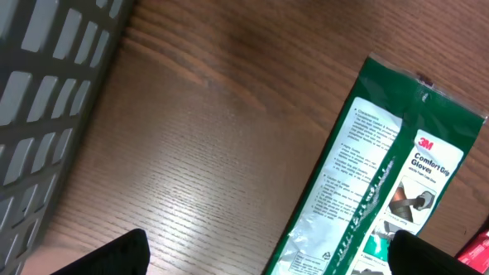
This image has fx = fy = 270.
which way to nudge the arm for the teal pack located at 405,132, left or right
=> Right
fingertips to the teal pack located at 405,132, forward component along the gripper's pointing direction only?
=> Approx. 166 mm
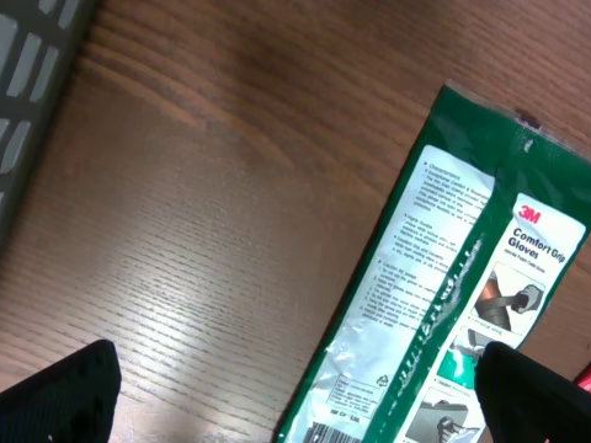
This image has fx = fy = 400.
which way to nudge the arm for the packet located at 498,197, left or right
=> Right
fingertips to the packet located at 498,197, forward component along the gripper's pointing direction only?
=> Approx. 166 mm
